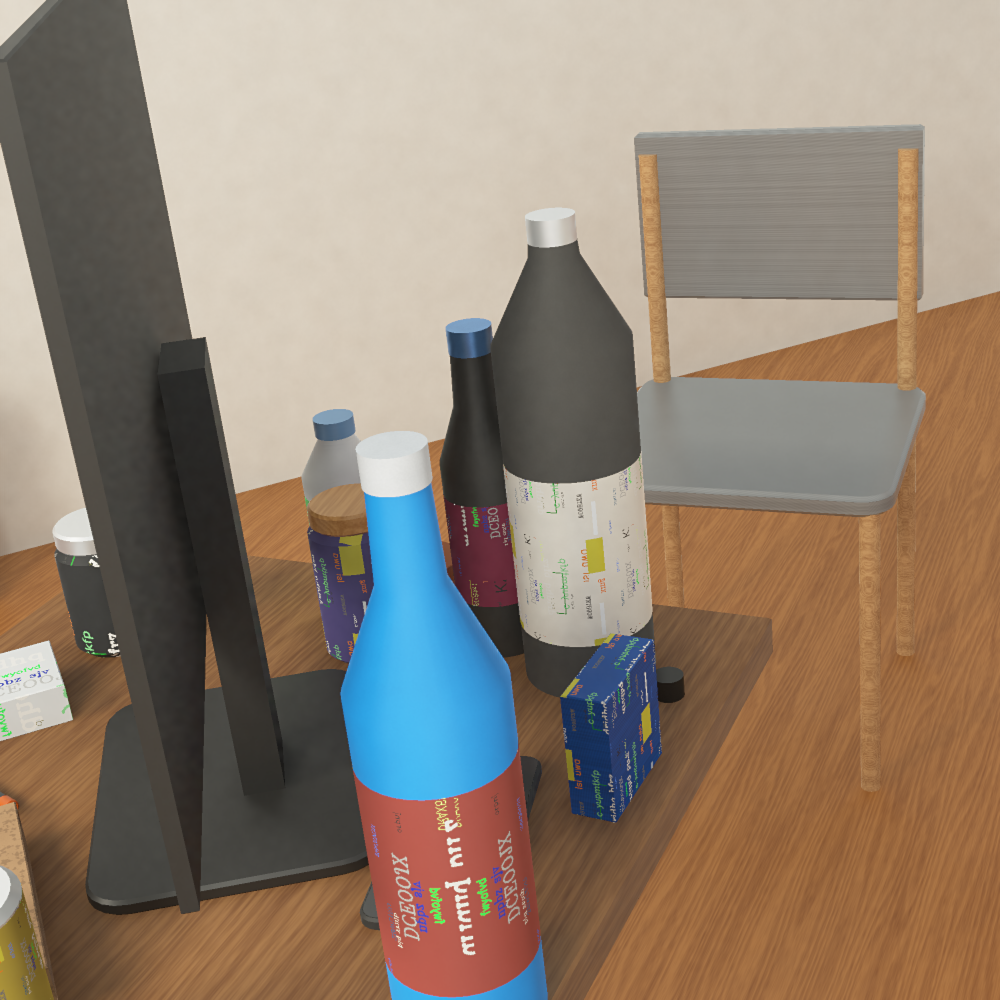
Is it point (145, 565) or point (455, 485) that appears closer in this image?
point (145, 565)

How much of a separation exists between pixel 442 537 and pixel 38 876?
2212mm

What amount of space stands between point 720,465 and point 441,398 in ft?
4.829

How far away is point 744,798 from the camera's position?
2.218 m

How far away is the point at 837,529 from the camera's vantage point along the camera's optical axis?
2.957m

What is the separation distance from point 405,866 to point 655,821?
239mm

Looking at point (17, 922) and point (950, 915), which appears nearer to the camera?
point (17, 922)

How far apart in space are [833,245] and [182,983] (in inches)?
68.44

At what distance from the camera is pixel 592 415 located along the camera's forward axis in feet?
3.065

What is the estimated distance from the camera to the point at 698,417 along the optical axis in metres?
2.319

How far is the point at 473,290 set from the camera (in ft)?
11.435

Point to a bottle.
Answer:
(570, 458)

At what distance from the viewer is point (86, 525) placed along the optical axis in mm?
1109

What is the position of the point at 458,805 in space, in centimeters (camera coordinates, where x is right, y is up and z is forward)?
(-1.8, -13.3, 67.6)

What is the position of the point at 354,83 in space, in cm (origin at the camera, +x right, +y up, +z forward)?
(-30.0, 85.9, 321.2)

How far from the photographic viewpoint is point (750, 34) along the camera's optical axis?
355.7 centimetres

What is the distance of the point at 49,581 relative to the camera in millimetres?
3105

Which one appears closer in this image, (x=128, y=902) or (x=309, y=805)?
(x=128, y=902)
